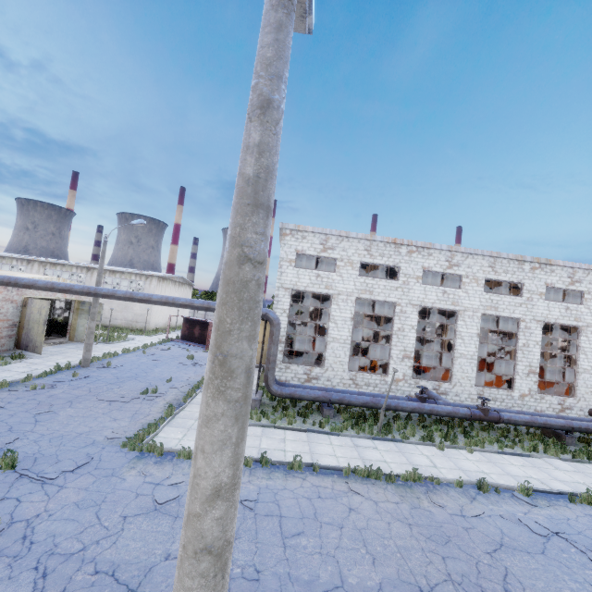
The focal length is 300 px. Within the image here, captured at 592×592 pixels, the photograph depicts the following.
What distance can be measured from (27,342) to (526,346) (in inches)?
1410

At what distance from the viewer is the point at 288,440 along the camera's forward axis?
40.7 feet

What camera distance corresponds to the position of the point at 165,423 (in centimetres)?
1227

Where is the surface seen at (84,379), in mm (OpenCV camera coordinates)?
(-12184, 4825, 17062)

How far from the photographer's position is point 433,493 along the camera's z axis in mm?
9805

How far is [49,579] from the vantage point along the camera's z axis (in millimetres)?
5391

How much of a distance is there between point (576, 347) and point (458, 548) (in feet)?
70.0

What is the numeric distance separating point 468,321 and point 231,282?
22572mm

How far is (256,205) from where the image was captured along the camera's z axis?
2.26 m

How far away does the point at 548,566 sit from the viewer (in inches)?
285

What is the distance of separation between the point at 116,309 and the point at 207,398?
149 feet

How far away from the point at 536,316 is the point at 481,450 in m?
12.5

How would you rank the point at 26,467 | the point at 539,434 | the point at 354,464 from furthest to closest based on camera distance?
the point at 539,434 > the point at 354,464 > the point at 26,467

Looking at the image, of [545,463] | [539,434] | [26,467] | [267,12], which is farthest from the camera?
[539,434]

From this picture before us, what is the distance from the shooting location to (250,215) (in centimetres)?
224

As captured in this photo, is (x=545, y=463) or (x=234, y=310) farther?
(x=545, y=463)

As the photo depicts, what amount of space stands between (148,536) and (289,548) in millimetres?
3189

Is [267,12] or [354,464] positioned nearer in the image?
[267,12]

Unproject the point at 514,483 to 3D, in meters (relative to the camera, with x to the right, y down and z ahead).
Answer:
(8.27, 7.08, 11.20)

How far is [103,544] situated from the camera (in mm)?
6273

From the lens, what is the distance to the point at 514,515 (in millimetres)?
9023

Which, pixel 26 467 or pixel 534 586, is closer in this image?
pixel 534 586

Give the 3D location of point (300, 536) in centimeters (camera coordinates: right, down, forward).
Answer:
(10, 584, 718)
